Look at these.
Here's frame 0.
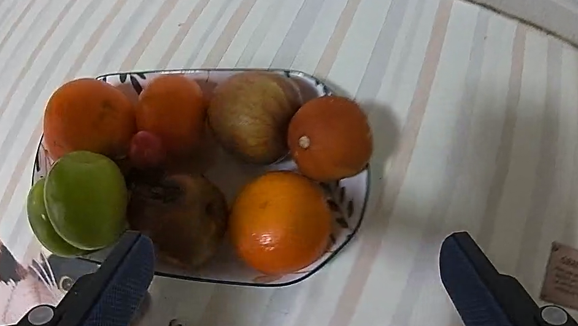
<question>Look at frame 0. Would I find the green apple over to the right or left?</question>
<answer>Left.</answer>
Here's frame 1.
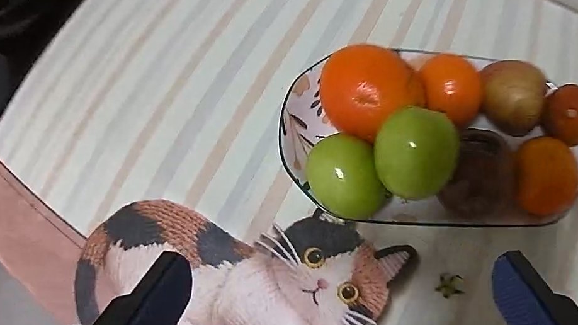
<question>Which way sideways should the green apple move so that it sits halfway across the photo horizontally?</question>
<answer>Left.</answer>
